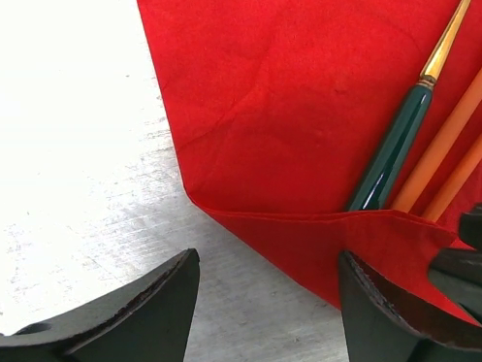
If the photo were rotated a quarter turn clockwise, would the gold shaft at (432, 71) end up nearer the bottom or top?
bottom

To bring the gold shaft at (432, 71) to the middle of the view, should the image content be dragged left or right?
left

